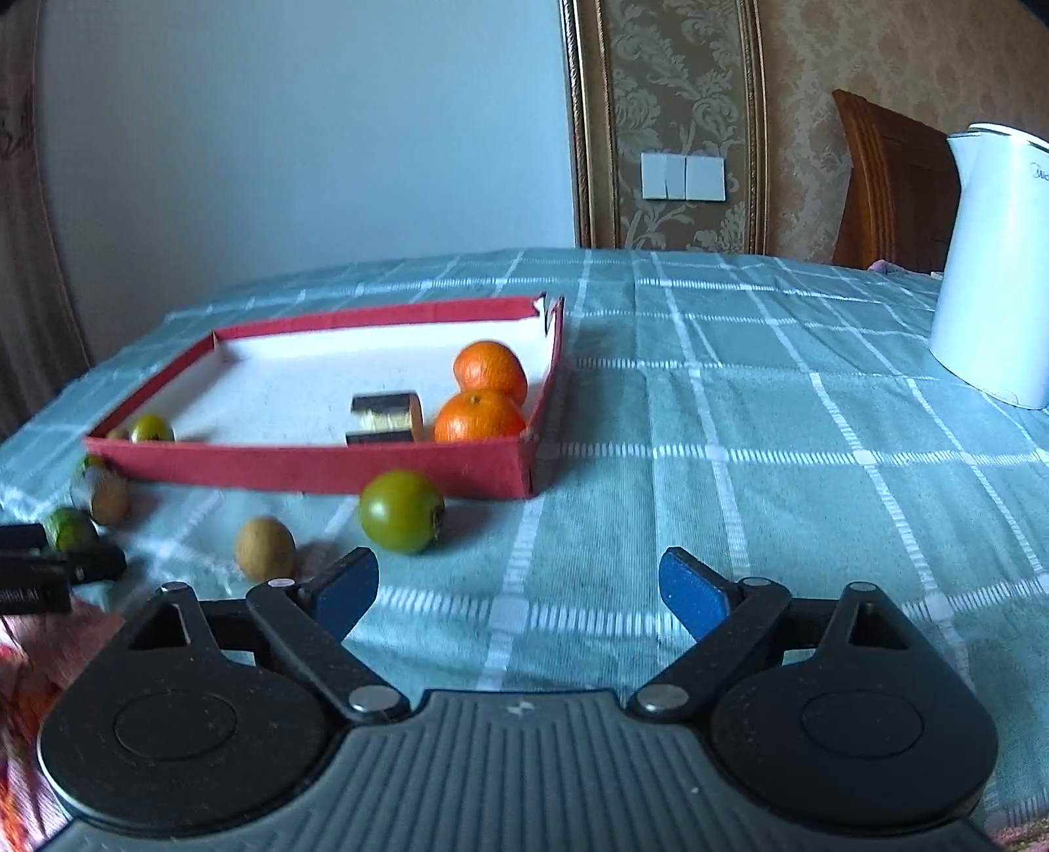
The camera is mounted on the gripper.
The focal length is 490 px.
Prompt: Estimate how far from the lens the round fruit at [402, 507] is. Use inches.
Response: 7.3 in, roughly.

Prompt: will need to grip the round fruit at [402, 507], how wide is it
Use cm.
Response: Probably around 3.5 cm.

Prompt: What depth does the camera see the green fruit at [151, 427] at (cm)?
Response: 25.4 cm, roughly.

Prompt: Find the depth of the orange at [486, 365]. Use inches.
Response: Somewhere near 10.1 in.

